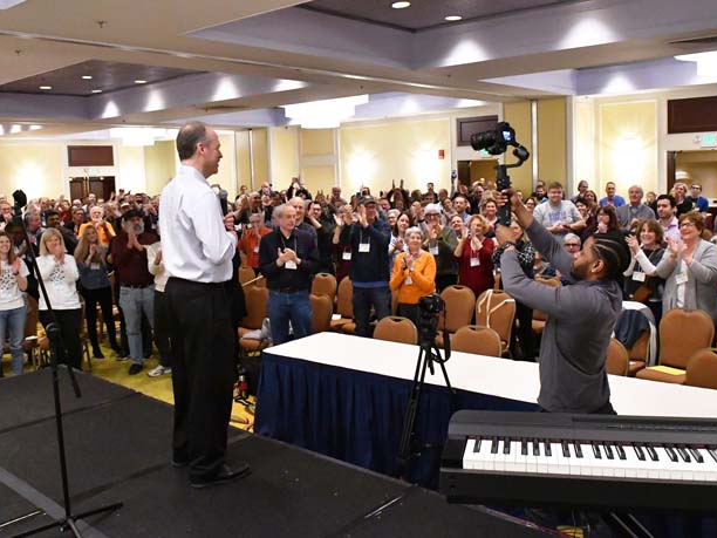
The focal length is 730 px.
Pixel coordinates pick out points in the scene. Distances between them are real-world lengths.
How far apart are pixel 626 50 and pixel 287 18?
3.71 m

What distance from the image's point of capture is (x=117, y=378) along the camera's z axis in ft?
22.4

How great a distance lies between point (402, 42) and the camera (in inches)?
340

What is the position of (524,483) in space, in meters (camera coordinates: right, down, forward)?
(0.44, 0.57, 1.94)

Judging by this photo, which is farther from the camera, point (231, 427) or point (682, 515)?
point (231, 427)

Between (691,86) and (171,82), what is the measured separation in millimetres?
8679

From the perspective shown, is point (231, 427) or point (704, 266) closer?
point (231, 427)

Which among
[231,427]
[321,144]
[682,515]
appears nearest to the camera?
[682,515]

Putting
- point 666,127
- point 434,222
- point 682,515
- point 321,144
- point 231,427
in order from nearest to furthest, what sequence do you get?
1. point 682,515
2. point 231,427
3. point 434,222
4. point 666,127
5. point 321,144

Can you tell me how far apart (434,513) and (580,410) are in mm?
666

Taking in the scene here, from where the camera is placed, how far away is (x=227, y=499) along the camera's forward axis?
9.59 ft

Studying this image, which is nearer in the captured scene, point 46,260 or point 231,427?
point 231,427

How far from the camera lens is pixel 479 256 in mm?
6588

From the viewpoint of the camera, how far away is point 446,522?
263 centimetres

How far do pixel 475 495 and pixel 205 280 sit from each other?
4.82 feet

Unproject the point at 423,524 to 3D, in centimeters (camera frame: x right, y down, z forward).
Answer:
(24, 92, 263)

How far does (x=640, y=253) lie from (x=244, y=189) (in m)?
10.9

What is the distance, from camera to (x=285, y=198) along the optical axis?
37.1 ft

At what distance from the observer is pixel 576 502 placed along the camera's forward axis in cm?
193

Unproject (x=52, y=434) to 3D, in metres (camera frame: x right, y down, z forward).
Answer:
(-1.59, 0.86, 3.83)

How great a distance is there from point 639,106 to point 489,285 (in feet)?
28.5

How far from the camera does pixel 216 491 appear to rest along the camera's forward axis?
3005 millimetres

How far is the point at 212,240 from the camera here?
9.41ft
